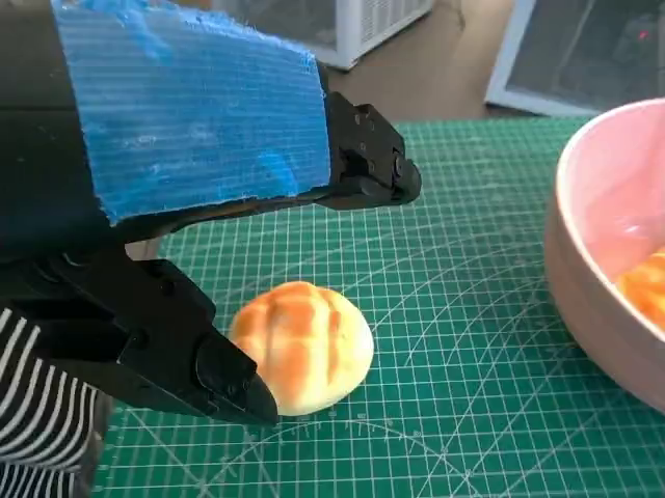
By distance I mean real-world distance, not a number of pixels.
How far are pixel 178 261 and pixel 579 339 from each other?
0.835 feet

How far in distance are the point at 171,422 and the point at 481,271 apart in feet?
0.710

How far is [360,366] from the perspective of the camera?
0.215 meters

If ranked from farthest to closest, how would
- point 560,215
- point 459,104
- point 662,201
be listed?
1. point 459,104
2. point 662,201
3. point 560,215

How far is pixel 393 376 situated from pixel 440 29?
1930mm

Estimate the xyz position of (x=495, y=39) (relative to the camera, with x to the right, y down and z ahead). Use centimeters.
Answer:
(69.6, -90.1, 171.5)

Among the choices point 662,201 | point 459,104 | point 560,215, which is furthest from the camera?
point 459,104

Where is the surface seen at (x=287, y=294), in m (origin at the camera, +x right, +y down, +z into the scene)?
(-0.024, 0.023, 0.220)

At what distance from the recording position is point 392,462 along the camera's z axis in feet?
0.698

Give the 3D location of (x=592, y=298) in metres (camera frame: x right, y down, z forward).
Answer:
(0.114, 0.020, 0.176)

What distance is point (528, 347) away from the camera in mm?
248

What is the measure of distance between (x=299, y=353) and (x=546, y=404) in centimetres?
14.4

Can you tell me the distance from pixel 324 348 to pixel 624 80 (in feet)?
4.537

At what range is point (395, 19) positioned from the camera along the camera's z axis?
1.681 metres

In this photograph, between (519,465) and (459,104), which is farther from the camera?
(459,104)

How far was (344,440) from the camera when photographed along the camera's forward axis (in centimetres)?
22.0

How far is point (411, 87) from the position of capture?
60.44 inches

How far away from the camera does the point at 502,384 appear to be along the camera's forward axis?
0.235m

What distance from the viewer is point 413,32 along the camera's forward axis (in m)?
1.782

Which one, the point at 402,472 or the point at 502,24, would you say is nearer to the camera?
the point at 402,472

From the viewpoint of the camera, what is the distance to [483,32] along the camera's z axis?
176.2 centimetres

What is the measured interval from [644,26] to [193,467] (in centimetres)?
141.2

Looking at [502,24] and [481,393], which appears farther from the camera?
[502,24]
